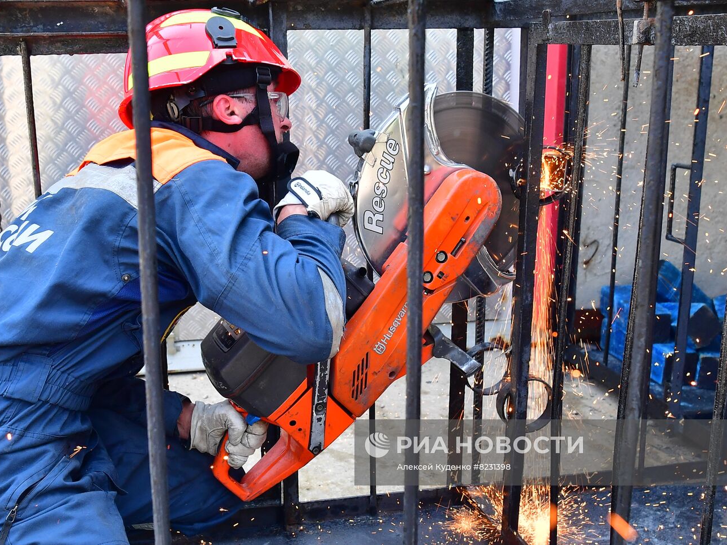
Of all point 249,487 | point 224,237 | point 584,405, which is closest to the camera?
point 224,237

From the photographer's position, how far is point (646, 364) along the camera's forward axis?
1.19 meters

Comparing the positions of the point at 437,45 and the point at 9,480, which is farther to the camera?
the point at 437,45

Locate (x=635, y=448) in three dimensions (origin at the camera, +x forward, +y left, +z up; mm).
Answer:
(1310, -501, -324)

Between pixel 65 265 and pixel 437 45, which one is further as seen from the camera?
pixel 437 45

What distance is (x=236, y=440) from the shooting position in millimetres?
2440

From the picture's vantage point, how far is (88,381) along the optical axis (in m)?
1.94

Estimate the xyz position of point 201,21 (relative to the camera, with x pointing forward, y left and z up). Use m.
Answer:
(2.11, 0.48, 0.75)

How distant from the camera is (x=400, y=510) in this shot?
304 centimetres

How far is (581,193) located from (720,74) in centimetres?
127

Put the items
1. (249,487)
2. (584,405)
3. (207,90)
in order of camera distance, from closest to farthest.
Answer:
(207,90)
(249,487)
(584,405)

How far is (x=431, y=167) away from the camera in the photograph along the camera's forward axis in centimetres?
226

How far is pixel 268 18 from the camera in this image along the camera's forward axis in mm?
2391

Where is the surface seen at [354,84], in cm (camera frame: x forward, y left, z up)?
(475, 6, 127)

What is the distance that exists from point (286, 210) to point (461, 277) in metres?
0.69

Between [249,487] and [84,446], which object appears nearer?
[84,446]

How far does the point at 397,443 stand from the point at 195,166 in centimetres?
236

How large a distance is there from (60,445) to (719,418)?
5.91ft

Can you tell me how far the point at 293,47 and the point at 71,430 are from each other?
3.32 metres

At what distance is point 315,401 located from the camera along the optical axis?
226cm

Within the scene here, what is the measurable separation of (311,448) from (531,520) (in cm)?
111

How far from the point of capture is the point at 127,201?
71.9 inches

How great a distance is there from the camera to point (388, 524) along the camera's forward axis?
2.96m
